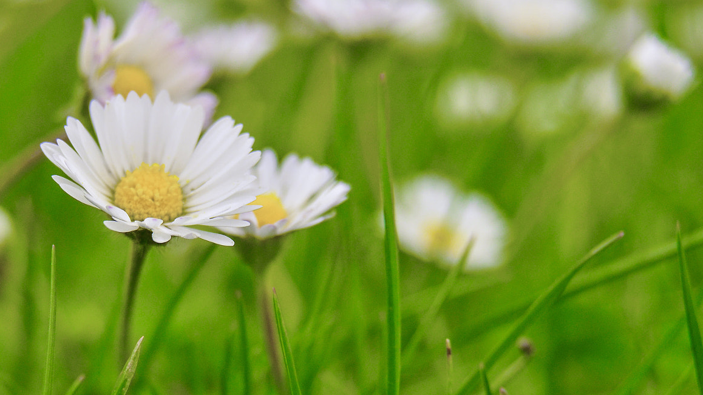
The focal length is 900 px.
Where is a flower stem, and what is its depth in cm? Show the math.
Position in the image: (130, 295)
Edge pixels: (120, 364), (140, 238)
Size in the image = √((140 − 120)² + (364 − 238)²) = 128 px
Actual size ≈ 1.4 cm
Distance from the camera = focal length × actual size / size in the image = 900 × 1.4 / 128 = 9.8 cm
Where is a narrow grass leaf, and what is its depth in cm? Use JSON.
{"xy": [49, 366], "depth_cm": 8.6}
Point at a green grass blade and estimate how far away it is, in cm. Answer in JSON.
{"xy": [499, 354], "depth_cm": 10.3}
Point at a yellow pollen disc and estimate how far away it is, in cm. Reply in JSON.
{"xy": [150, 194], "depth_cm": 9.7}
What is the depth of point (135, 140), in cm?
10.0
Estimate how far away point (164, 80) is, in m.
0.116
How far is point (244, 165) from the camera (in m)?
0.093
